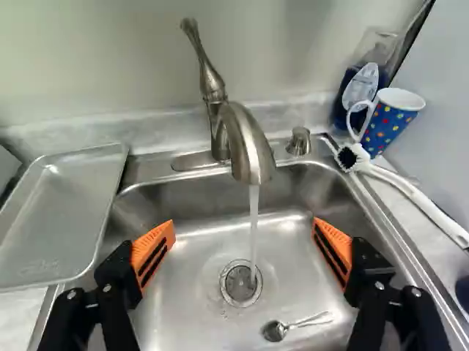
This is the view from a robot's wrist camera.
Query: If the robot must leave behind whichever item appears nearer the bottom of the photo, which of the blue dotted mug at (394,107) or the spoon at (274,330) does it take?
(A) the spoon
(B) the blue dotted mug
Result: B
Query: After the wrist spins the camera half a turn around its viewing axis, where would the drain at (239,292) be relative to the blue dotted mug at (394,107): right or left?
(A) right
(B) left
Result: A
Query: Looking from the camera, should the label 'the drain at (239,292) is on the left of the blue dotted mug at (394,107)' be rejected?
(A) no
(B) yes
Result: A
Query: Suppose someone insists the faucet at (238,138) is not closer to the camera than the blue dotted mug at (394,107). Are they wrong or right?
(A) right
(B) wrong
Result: B
